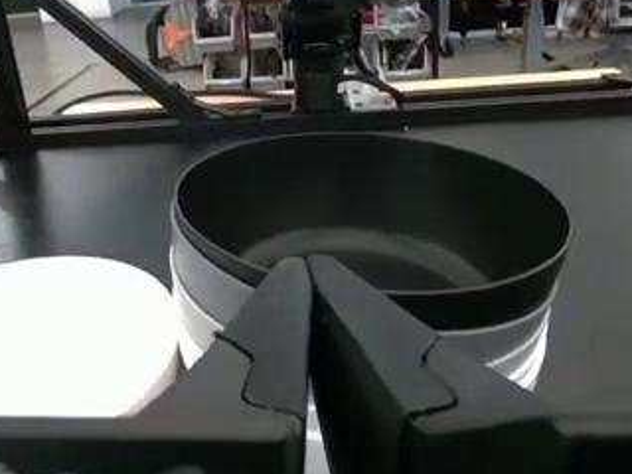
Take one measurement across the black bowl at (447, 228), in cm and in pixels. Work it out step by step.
True size ≈ 15.3 cm
Opposite edges: (183, 177), (560, 265)
Size in pixels = √((560 - 183)² + (265 - 177)²) = 387 px
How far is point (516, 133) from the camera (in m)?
0.632
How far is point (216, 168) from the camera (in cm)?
30.4
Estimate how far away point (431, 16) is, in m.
2.277
